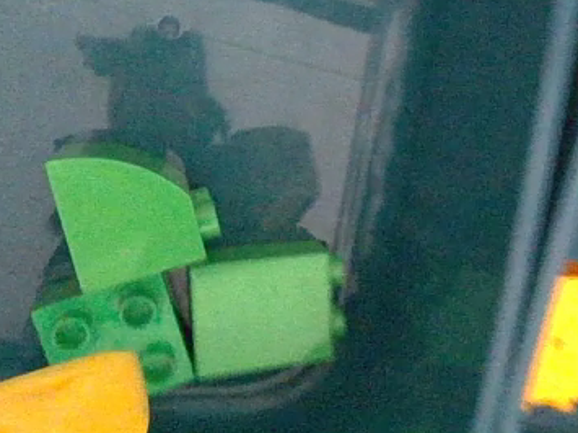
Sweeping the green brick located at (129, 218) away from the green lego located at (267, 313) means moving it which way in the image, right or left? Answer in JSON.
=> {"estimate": "left"}
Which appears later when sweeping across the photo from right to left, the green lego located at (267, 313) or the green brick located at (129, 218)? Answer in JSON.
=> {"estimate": "the green brick"}
